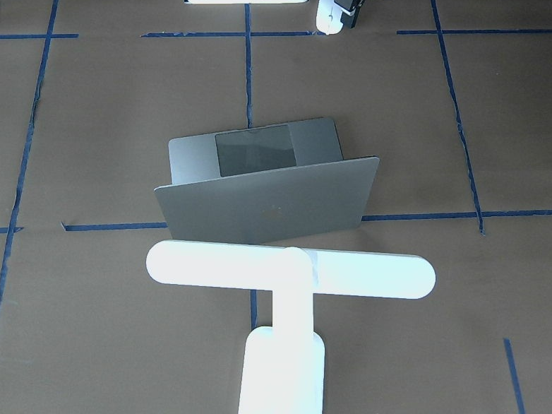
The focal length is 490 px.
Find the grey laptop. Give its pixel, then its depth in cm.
(283, 182), 66.5 cm
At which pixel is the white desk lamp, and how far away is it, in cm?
(283, 366), 42.2 cm
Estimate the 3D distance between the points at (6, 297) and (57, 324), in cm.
9.8
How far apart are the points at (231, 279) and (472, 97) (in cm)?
69.8
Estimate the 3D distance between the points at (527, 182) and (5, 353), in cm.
91.2
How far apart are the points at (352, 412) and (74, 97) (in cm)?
72.8
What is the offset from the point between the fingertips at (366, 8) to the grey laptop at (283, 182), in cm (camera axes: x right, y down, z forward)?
-11.9, 24.8, -3.5
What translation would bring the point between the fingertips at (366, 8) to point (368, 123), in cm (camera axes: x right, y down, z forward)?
4.3, 14.6, 22.5
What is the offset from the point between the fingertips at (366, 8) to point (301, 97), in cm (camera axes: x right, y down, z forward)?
-8.4, 9.4, 24.3
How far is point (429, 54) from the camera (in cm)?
100.5
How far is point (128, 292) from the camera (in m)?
0.781
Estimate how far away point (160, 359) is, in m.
0.746
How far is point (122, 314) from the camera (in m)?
0.765
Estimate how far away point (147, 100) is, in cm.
92.3
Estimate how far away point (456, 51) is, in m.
1.009
